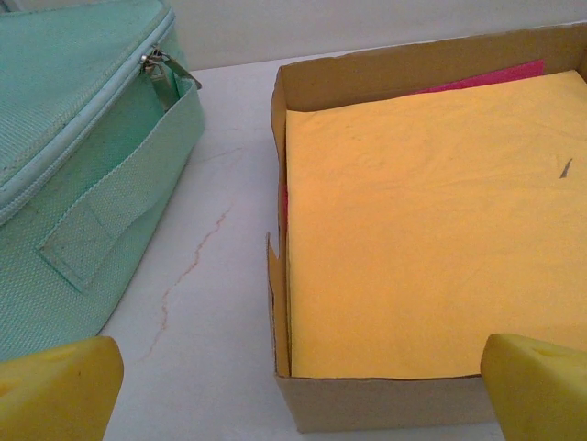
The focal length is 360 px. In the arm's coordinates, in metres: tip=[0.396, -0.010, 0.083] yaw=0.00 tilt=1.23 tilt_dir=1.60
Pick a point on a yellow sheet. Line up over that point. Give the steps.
Yellow sheet: at (437, 230)
Where the gripper would land: (306, 382)
Offset right in the picture ~ 0.065 m
Offset up in the picture ~ 0.080 m
Picture right, in the arm's axes = (cos(yaw), sin(yaw)) = (cos(0.00), sin(0.00)) = (1.000, 0.000)
Picture up, in the arm's axes = (-sin(yaw), cos(yaw)) = (0.000, 1.000)
Move = offset right * picture right + offset up * picture up = 0.065 * (1.000, 0.000) + 0.080 * (0.000, 1.000) = (0.065, 0.080) m
Target = tip + move = (0.396, -0.010) + (0.065, 0.080) = (0.461, 0.070) m
Length of the move = sqrt(0.065**2 + 0.080**2) = 0.103 m
Already lined up (within 0.02 m)? 0.103 >= 0.02, so no
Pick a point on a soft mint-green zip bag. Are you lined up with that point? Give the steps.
Soft mint-green zip bag: at (103, 115)
Where the gripper would land: (306, 382)
Offset right in the picture ~ -0.093 m
Offset up in the picture ~ 0.120 m
Picture right, in the arm's axes = (cos(yaw), sin(yaw)) = (cos(0.00), sin(0.00)) = (1.000, 0.000)
Picture up, in the arm's axes = (-sin(yaw), cos(yaw)) = (0.000, 1.000)
Move = offset right * picture right + offset up * picture up = -0.093 * (1.000, 0.000) + 0.120 * (0.000, 1.000) = (-0.093, 0.120) m
Target = tip + move = (0.396, -0.010) + (-0.093, 0.120) = (0.303, 0.110) m
Length of the move = sqrt((-0.093)**2 + 0.120**2) = 0.152 m
Lined up (within 0.02 m)? 0.152 >= 0.02, so no
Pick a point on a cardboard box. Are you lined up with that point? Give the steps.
Cardboard box: at (380, 73)
Where the gripper would land: (306, 382)
Offset right in the picture ~ 0.057 m
Offset up in the picture ~ 0.203 m
Picture right, in the arm's axes = (cos(yaw), sin(yaw)) = (cos(0.00), sin(0.00)) = (1.000, 0.000)
Picture up, in the arm's axes = (-sin(yaw), cos(yaw)) = (0.000, 1.000)
Move = offset right * picture right + offset up * picture up = 0.057 * (1.000, 0.000) + 0.203 * (0.000, 1.000) = (0.057, 0.203) m
Target = tip + move = (0.396, -0.010) + (0.057, 0.203) = (0.453, 0.193) m
Length of the move = sqrt(0.057**2 + 0.203**2) = 0.211 m
Lined up (within 0.02 m)? 0.211 >= 0.02, so no
